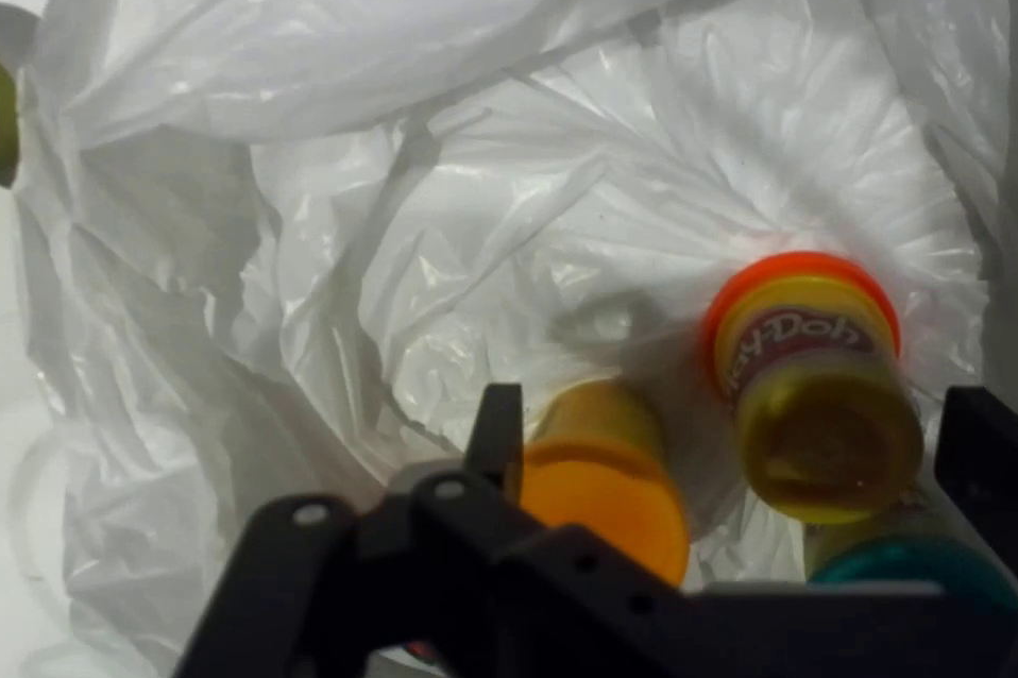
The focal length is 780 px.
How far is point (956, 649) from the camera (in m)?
0.086
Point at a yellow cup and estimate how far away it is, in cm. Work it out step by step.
Location: (798, 325)
Endpoints: (734, 417), (895, 359)
Size in pixels = sqrt((895 - 734)^2 + (417 - 359)^2) = 171 px
Physical size: about 3.6 cm
Distance from the camera = focal length * physical size / size in pixels = 780 * 3.6 / 171 = 16.4 cm
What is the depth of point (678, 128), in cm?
19.6
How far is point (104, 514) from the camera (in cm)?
19.8
